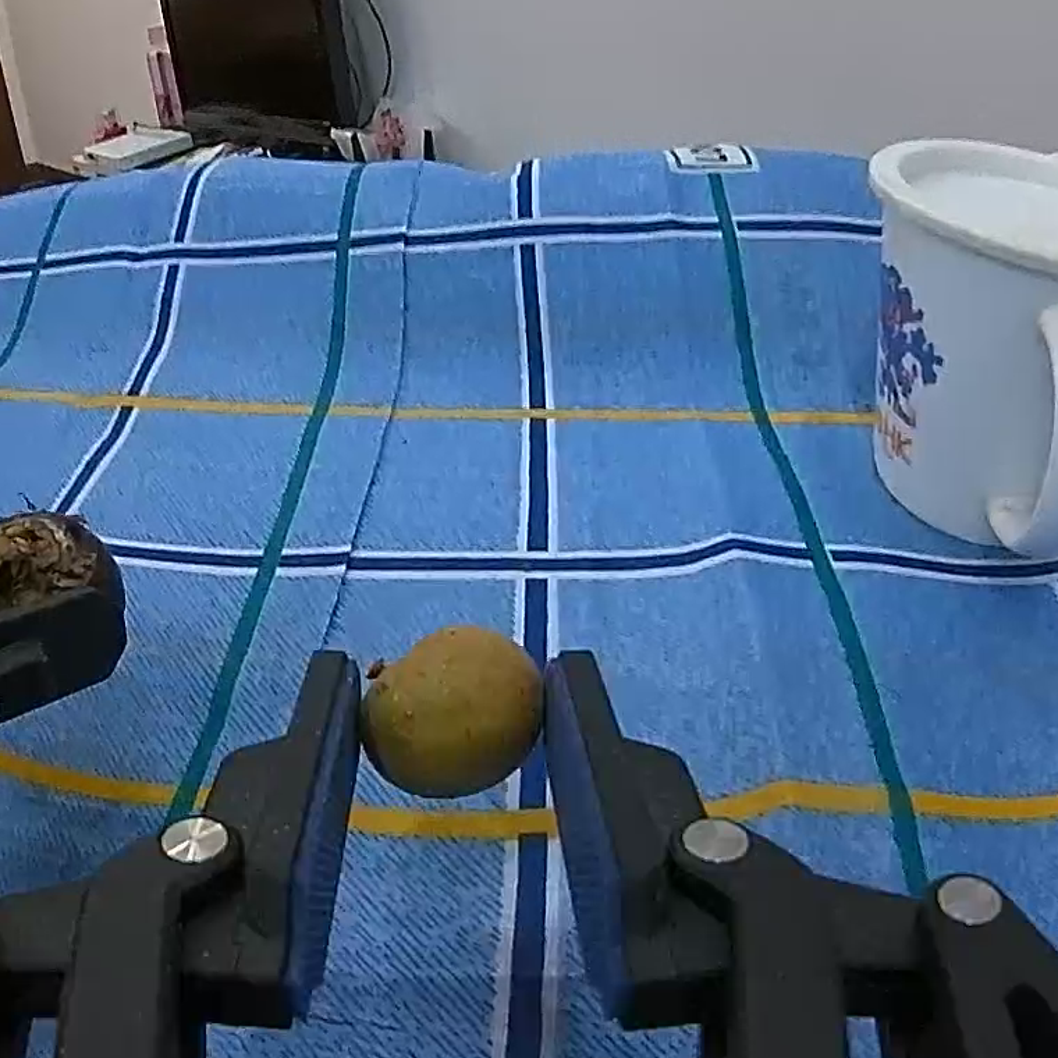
Cutting away the image from the top down, is the mug gone before the small yellow-green round fruit near 453,713? Return JSON.
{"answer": "yes"}

Mirror the photo across its vertical centre line. From the mug, which way is the small yellow-green round fruit near 453,713 now, left or right? Return JSON.
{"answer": "right"}

Assuming identical actual sizes, which would cover more pixels: the small yellow-green round fruit near 453,713 or the mug? Return JSON.
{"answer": "the small yellow-green round fruit"}

If something is placed just right of the mug in the picture, is it on the side of the mug that faces the small yellow-green round fruit near 453,713? Return JSON.
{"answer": "no"}

Which fits the blank to make this true, farther from or closer to: 'the mug is ___ the camera than the small yellow-green round fruit near 453,713'? Return JSON.
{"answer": "farther from"}

